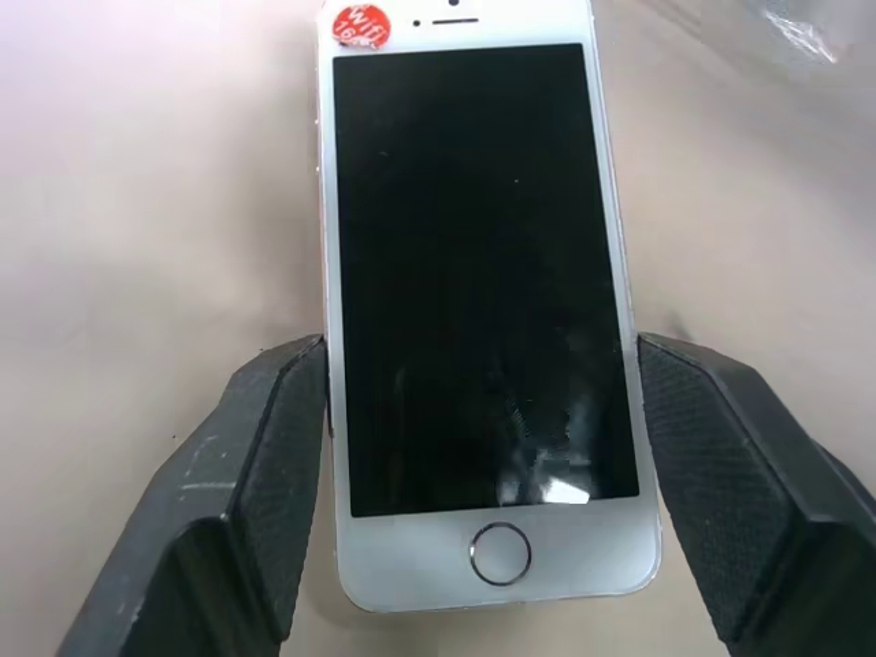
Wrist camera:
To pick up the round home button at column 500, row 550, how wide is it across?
0.4 inches or so.

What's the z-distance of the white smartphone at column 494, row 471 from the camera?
It's 3.7 inches away.

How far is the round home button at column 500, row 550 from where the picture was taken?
The camera is 3.7 inches from the round home button at column 500, row 550.

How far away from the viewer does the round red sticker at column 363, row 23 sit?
Estimated at 4.4 inches.

